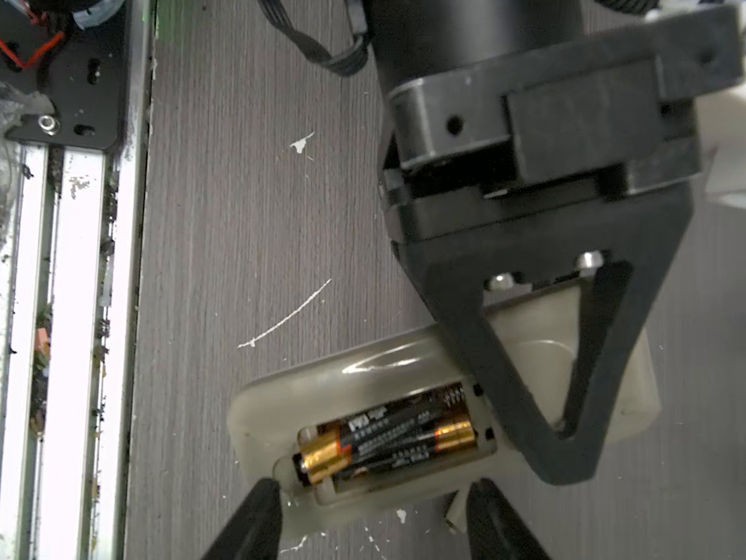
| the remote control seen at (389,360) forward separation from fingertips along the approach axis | 34 millimetres |
